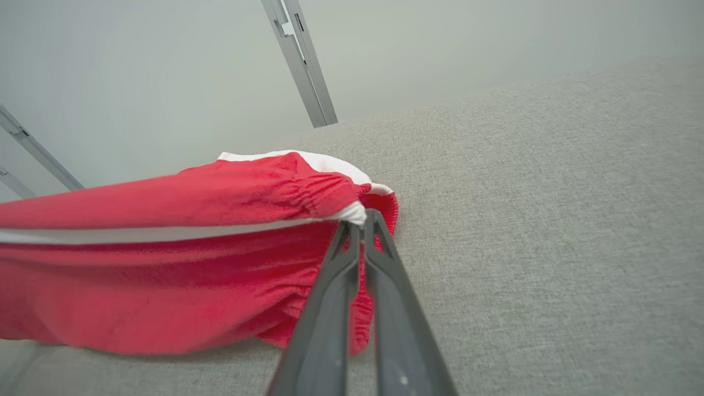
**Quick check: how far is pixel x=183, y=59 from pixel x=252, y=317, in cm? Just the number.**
76.0

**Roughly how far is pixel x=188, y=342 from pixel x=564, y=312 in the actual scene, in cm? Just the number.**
20.5

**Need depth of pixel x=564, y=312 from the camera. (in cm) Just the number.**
13.6

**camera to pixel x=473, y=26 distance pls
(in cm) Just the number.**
56.0

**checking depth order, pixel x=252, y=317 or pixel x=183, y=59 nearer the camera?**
pixel x=252, y=317

